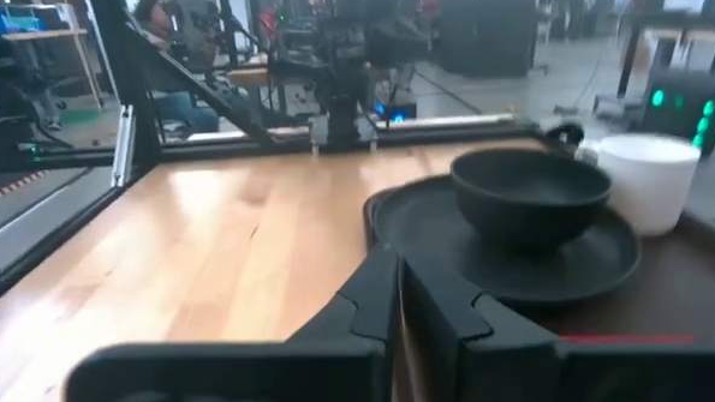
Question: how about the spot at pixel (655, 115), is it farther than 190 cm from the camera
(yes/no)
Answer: Yes.

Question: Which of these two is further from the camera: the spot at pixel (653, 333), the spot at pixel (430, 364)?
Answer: The spot at pixel (653, 333).

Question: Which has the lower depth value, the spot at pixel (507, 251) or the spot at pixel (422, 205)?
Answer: The spot at pixel (507, 251).

